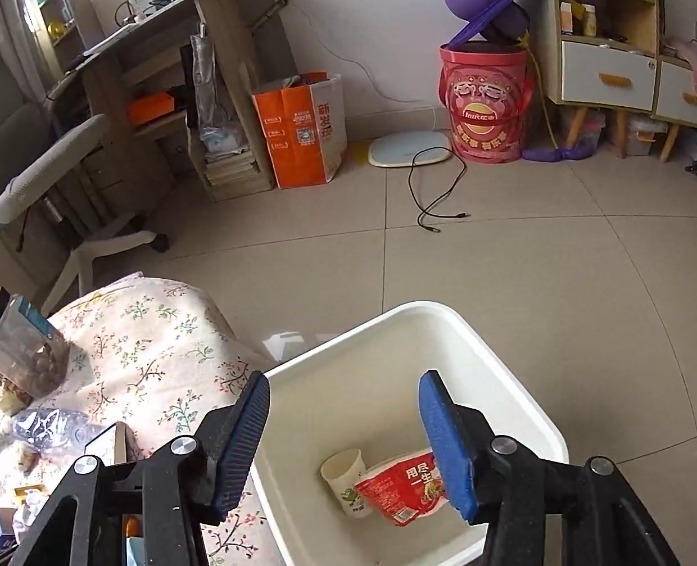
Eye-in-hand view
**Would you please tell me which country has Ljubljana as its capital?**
Slovenia

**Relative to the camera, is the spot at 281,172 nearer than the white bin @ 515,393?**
no

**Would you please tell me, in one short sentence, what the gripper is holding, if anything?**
The gripper does not appear to be holding anything.

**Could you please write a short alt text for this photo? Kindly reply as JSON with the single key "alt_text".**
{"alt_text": "A view past two gripper fingers of a room with a tiled floor, a floral cloth, a desk and a red bucket by the wall."}

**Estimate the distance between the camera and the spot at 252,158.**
105.7 cm

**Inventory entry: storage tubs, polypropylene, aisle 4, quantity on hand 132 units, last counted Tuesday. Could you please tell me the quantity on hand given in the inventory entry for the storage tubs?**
132 units

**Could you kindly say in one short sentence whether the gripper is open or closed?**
The gripper is open.

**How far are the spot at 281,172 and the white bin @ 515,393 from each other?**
99.4 cm

